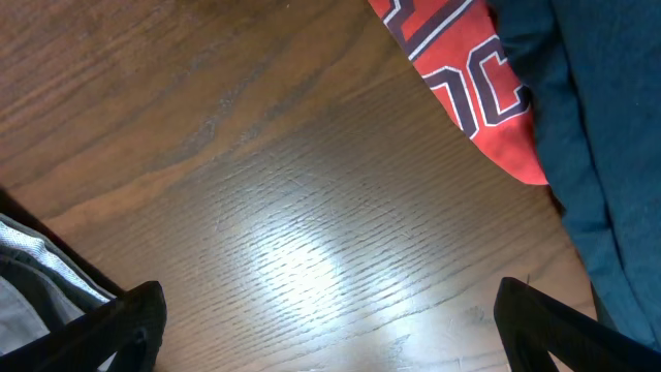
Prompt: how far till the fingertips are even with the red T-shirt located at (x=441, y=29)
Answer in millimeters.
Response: 125 millimeters along the approach axis.

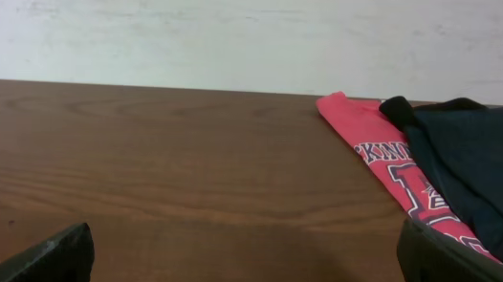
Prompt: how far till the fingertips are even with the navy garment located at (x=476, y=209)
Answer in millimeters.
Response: 183 millimeters along the approach axis.

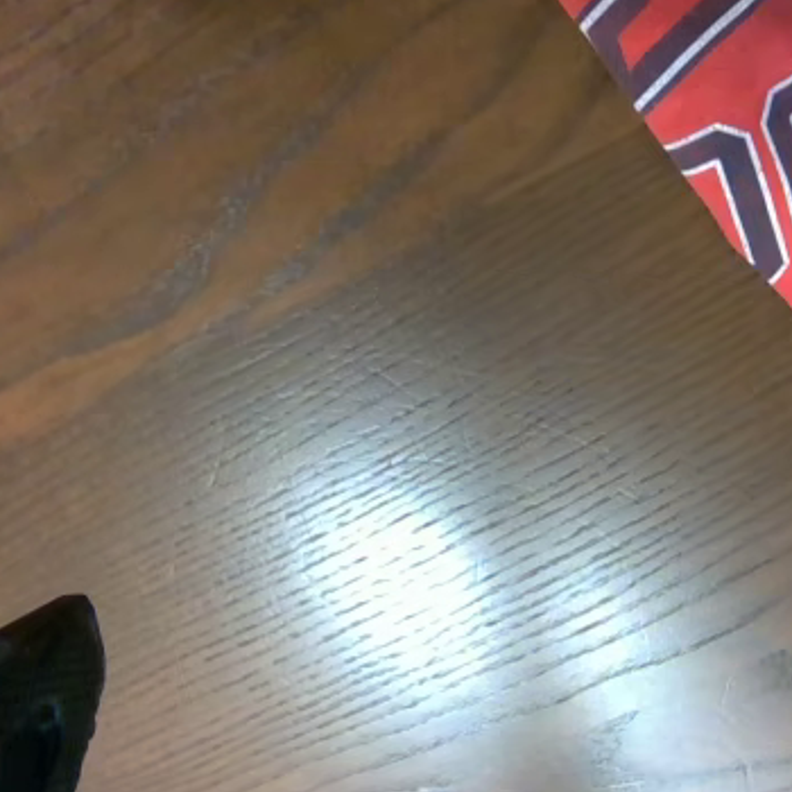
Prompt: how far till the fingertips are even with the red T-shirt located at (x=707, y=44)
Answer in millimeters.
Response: 125 millimeters along the approach axis.

